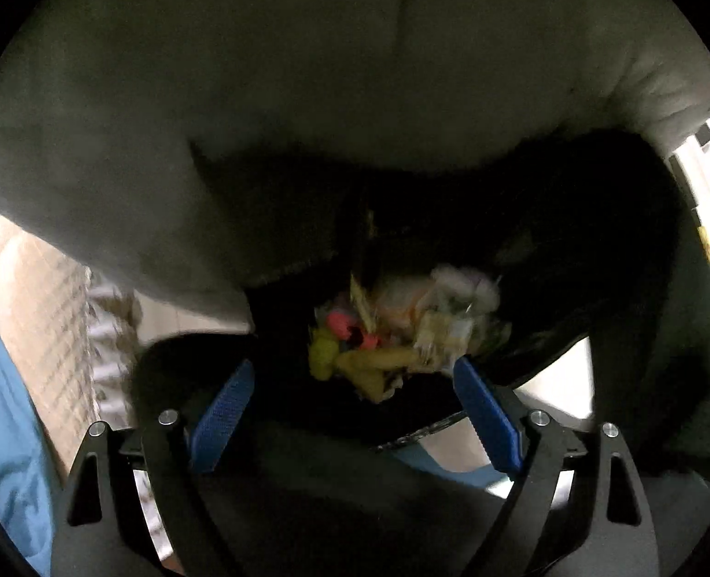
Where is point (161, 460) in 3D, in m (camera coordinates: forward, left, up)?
(0.049, 0.048, -0.043)

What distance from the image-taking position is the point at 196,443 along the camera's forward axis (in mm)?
60

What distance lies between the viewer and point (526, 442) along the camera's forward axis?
0.199ft

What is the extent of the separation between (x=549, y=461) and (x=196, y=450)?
93mm

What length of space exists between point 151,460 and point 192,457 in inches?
0.48

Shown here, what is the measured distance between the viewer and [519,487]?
0.148 ft

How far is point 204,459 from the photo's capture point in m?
0.061

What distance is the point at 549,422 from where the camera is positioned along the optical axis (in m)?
0.064

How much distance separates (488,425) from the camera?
0.257 feet

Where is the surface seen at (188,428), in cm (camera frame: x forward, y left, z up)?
(6.4, 4.8, -4.0)

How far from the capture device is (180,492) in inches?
1.65

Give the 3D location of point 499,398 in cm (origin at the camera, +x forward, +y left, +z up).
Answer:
(8.2, -4.9, -3.7)

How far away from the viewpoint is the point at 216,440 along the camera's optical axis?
72 mm

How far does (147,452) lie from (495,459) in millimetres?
97

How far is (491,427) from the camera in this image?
75mm
